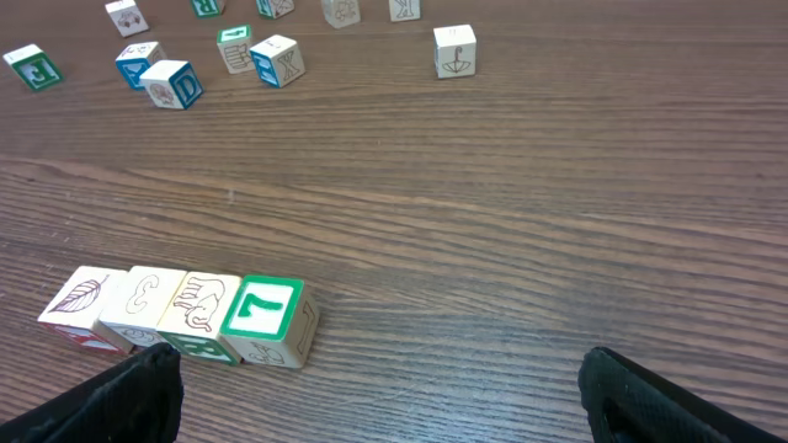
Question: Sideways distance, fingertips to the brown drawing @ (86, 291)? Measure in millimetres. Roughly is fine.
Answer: 144 mm left

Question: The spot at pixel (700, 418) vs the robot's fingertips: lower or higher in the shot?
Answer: Lower

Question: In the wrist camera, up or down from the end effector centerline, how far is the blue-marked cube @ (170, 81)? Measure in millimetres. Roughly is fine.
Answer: 39 mm up

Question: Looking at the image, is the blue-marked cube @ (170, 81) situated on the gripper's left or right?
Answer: Left

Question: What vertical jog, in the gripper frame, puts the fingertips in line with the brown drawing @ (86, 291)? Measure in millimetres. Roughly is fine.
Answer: 38 mm down

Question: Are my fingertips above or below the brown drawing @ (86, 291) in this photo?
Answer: Below

